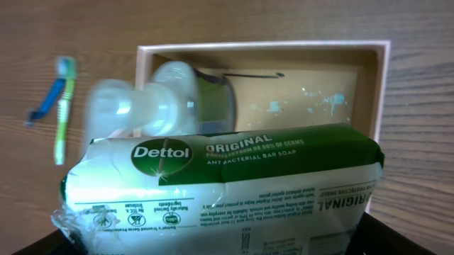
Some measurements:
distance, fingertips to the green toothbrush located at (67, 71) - 40.3 centimeters.
